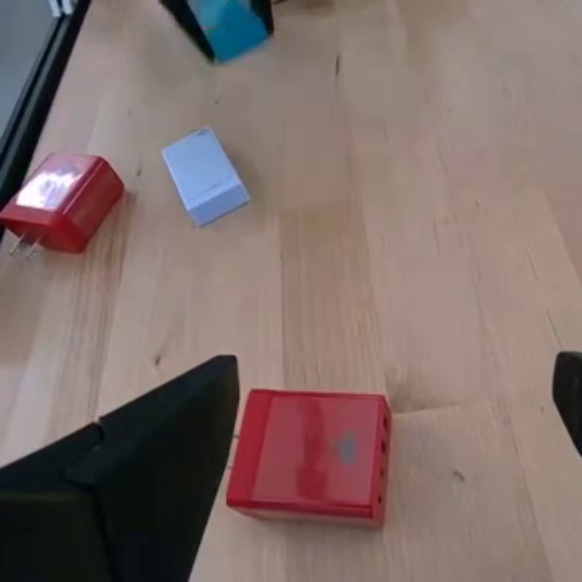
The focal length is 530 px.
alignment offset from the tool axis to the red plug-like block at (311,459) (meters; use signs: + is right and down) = -0.03, 0.07
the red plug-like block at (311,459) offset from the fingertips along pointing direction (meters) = 0.06
